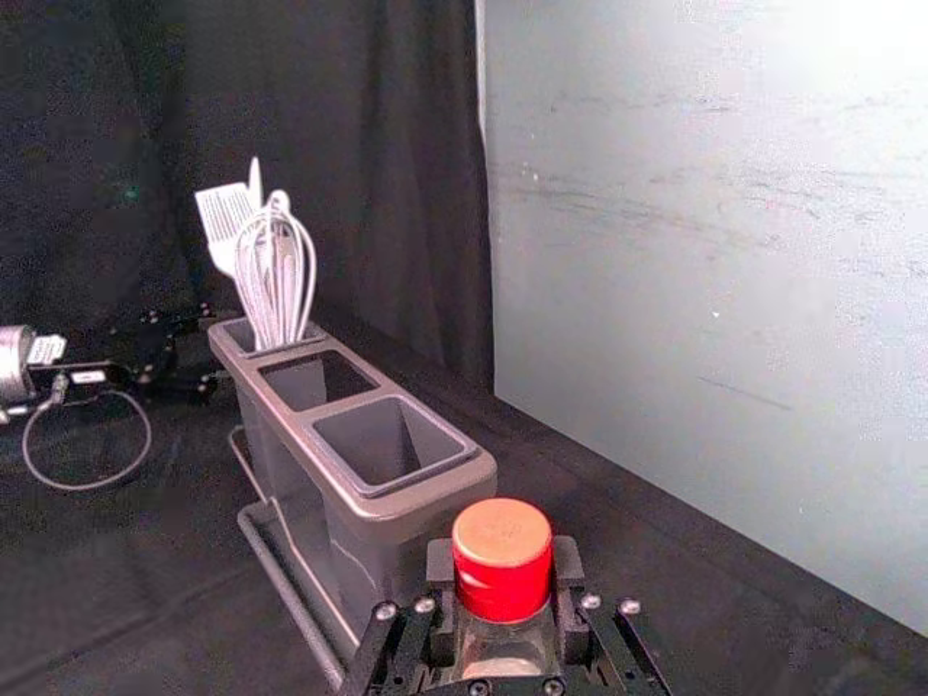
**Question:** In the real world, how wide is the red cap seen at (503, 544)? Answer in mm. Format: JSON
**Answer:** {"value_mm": 24}

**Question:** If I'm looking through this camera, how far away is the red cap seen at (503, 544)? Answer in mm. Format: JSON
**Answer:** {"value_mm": 142}

